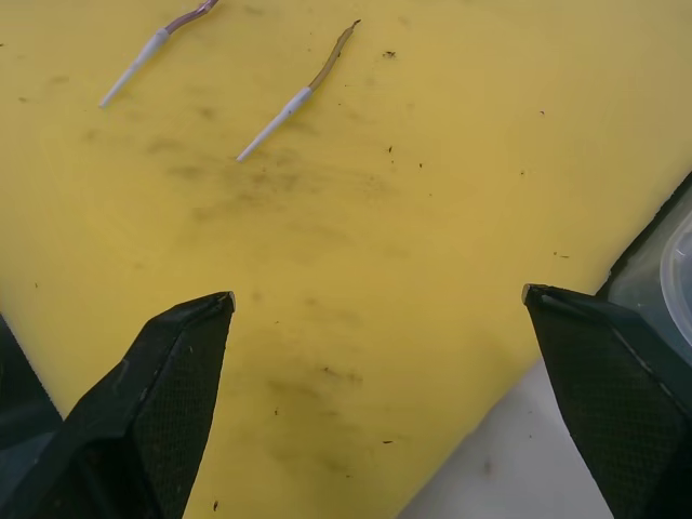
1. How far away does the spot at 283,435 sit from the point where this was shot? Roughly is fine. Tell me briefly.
Close to 13 cm.
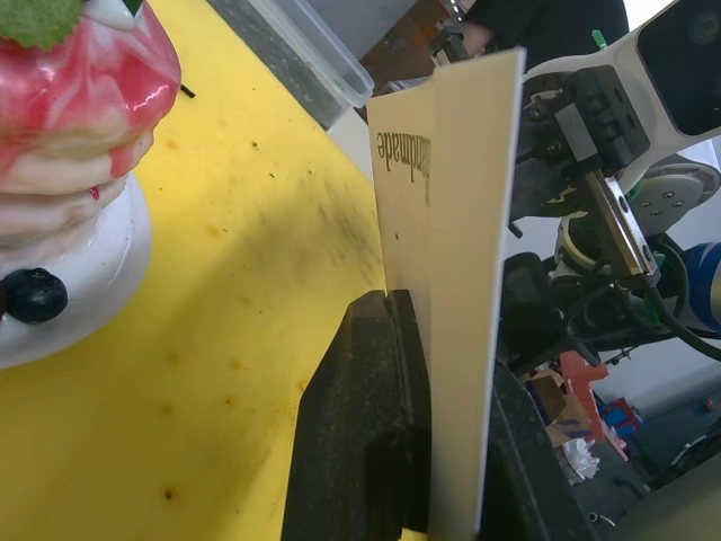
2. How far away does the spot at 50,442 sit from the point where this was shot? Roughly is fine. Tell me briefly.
Close to 11 cm.
